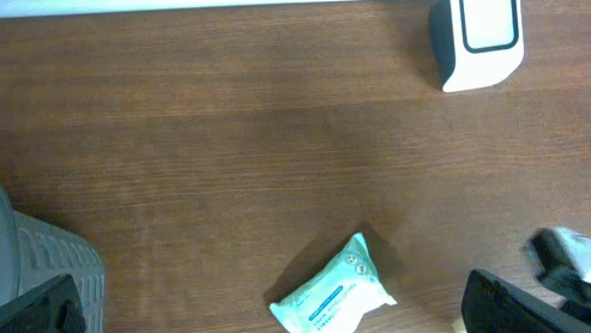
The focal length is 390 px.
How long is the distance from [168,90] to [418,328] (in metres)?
0.41

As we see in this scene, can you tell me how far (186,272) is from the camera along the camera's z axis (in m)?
0.44

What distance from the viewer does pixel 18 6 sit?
460mm

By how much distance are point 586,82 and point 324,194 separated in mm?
405

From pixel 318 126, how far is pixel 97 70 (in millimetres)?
286

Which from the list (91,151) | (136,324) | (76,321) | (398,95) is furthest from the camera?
(398,95)

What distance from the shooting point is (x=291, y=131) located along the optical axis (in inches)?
19.17

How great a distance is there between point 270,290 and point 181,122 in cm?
22.6

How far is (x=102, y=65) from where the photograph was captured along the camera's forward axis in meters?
0.47

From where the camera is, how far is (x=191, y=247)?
1.460 feet

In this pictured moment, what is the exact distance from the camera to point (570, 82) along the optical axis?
1.800 ft

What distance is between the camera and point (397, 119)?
507 millimetres

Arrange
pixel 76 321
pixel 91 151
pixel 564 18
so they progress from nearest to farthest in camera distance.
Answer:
pixel 76 321, pixel 91 151, pixel 564 18

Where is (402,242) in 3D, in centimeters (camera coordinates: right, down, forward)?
(12.7, 9.1, 47.6)

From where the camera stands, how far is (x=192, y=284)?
43.7 cm

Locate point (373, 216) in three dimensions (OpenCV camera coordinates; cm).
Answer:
(9.3, 6.0, 47.8)

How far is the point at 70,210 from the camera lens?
1.432 feet

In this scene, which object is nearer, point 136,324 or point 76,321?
point 76,321

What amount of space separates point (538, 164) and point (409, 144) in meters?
0.17

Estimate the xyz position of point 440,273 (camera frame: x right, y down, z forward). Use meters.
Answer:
(0.172, 0.127, 0.474)

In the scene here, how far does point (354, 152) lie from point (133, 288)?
303mm

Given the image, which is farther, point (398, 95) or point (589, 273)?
point (398, 95)
